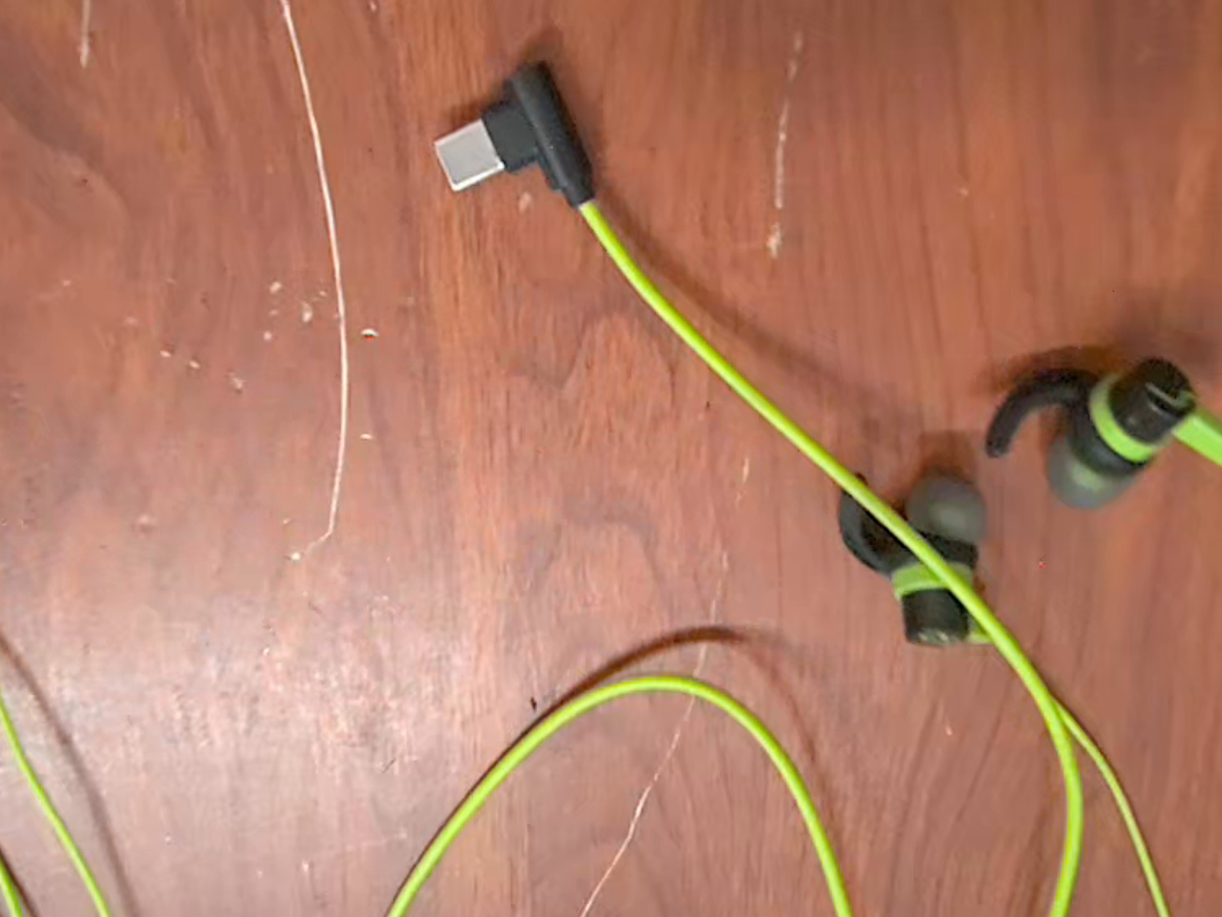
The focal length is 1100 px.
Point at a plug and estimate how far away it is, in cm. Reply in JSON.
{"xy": [522, 131], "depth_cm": 16.3}
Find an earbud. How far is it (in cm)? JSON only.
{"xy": [947, 506], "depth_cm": 17.7}
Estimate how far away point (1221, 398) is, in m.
0.18
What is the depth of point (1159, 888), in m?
0.20
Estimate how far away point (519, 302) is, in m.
0.17
